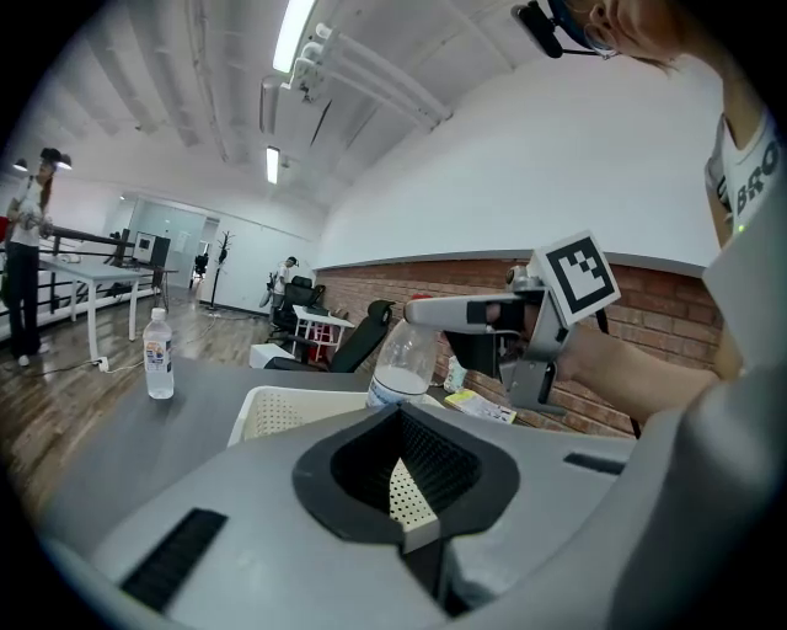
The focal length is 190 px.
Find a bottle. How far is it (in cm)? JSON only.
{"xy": [408, 354], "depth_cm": 17.6}
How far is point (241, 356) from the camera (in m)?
1.904
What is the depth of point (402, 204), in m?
1.446
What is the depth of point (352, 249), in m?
2.194
